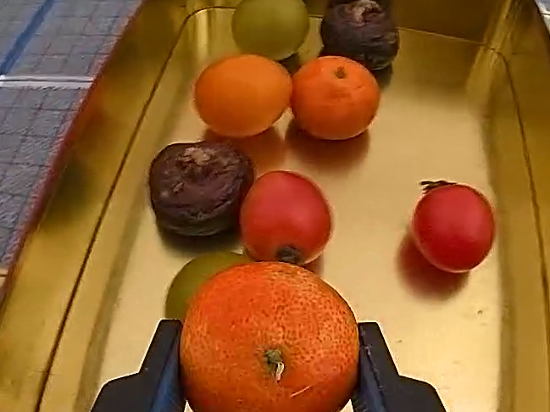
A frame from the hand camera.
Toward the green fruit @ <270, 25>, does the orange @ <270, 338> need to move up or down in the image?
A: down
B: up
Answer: B
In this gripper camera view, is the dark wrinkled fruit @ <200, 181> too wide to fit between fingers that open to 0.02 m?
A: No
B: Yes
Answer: B
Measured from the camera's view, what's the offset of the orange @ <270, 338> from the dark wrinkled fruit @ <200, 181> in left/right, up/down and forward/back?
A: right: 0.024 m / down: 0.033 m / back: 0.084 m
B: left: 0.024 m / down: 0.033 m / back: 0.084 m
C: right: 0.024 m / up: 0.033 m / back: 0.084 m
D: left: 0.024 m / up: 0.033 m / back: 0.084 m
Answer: A
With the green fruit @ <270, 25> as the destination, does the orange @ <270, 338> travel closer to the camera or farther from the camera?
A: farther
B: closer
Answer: A
